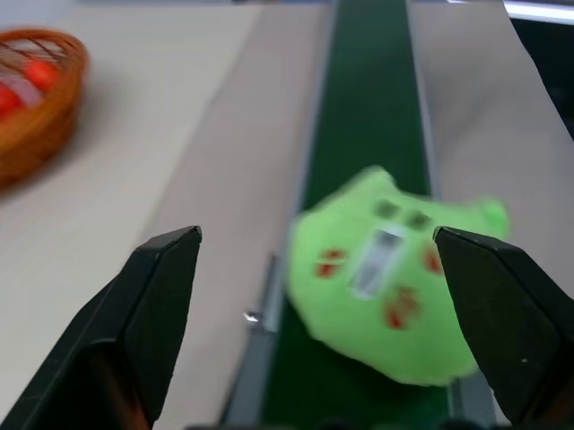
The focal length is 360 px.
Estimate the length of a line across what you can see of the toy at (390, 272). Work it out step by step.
True span: about 7.7 cm
Edge pixels: (369, 365), (409, 193)
Apparent span = sqrt((409 - 369)^2 + (365 - 193)^2) = 177 px
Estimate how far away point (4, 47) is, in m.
0.41
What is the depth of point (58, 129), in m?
0.34
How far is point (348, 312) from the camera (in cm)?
14.5
